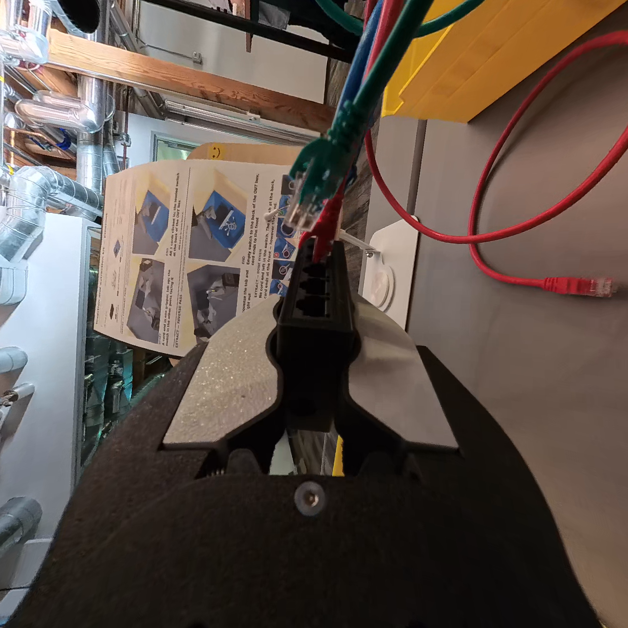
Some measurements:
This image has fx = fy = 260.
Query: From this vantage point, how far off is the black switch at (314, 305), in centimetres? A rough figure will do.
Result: 9
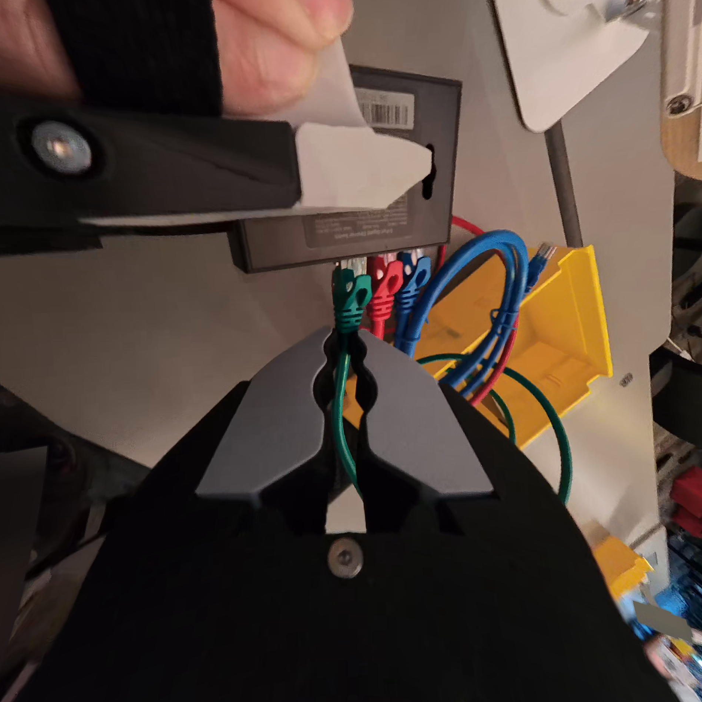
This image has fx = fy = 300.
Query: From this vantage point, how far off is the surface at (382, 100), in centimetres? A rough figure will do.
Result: 9
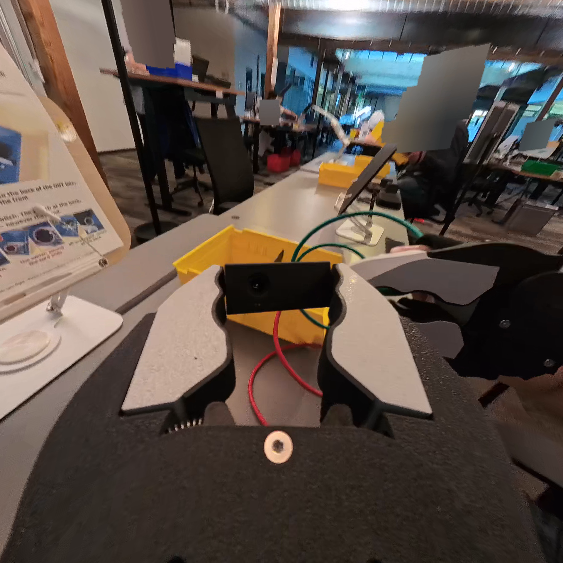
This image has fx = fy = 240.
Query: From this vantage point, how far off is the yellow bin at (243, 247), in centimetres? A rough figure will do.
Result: 60
